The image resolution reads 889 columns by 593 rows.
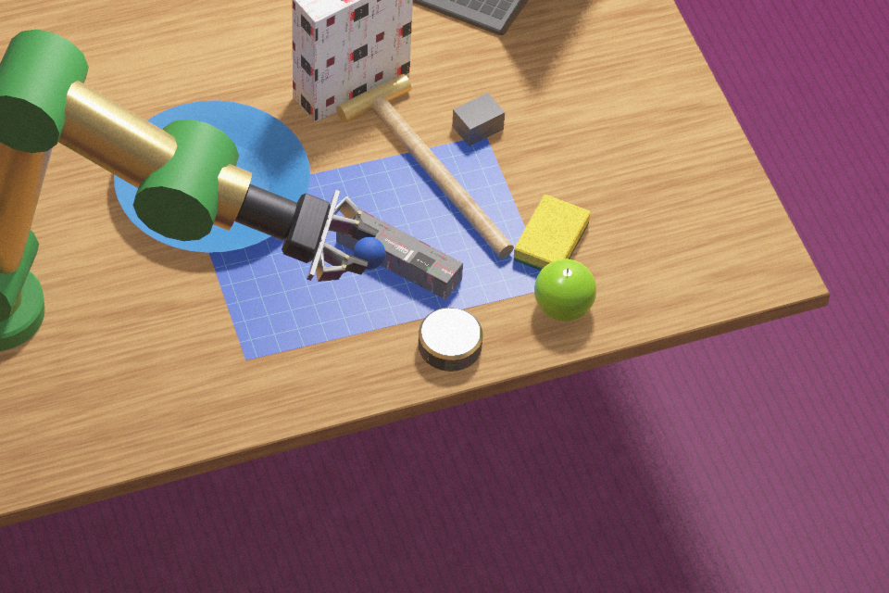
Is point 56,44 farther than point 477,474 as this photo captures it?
No

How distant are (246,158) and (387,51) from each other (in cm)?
25.0

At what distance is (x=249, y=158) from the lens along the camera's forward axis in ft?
13.207

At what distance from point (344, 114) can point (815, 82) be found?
139.2 cm

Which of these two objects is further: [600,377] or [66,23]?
[600,377]

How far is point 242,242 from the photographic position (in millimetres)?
3916

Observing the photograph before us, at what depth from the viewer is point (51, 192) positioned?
398.3 cm

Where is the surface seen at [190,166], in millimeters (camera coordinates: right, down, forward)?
(-304, -155, 3456)

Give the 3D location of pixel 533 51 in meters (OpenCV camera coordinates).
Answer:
(0.129, -0.353, 4.171)

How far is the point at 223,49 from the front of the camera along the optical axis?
13.620 ft

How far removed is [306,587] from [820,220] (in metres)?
1.150

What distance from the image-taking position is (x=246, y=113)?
405.3 cm

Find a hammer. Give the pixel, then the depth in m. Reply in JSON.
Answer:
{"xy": [423, 156], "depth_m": 4.014}

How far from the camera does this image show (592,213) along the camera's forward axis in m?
3.996

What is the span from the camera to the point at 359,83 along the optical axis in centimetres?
407.4

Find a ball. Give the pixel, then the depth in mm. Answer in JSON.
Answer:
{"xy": [369, 252], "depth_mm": 3525}

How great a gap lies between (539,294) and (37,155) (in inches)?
28.50

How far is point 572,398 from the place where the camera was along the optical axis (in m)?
4.751

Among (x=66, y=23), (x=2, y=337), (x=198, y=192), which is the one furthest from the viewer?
(x=66, y=23)
